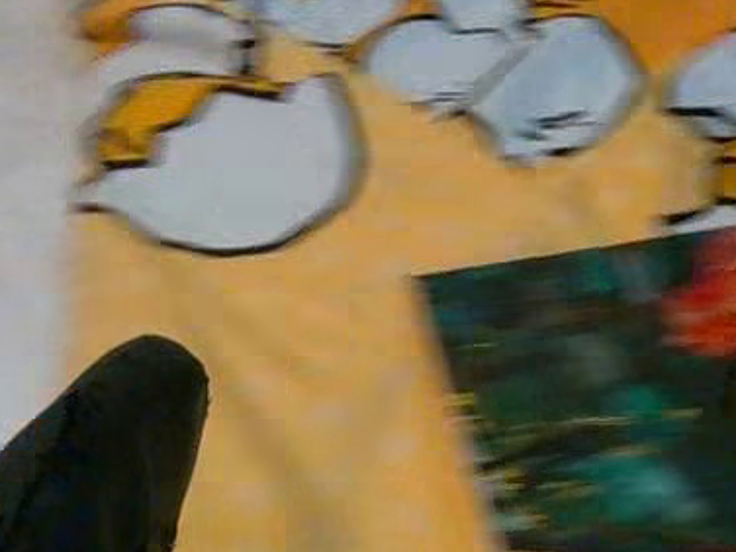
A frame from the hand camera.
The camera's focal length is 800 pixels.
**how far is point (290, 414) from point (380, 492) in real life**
It's about 0.038m.

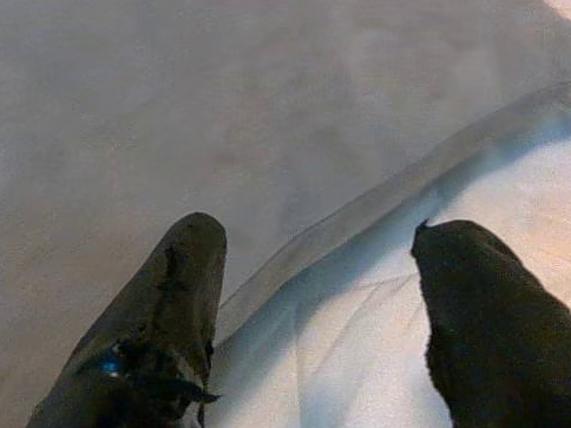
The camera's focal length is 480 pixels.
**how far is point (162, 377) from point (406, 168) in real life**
It's about 0.192m.

